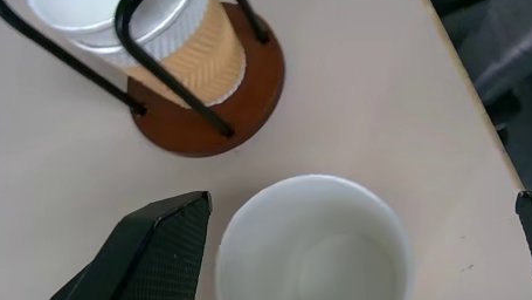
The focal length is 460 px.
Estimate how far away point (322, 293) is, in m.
0.25
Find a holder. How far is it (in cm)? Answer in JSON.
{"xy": [195, 131], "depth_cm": 28.2}
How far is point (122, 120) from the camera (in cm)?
30.4
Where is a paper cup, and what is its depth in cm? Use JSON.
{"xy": [316, 268], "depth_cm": 25.2}
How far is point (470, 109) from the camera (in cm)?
25.9
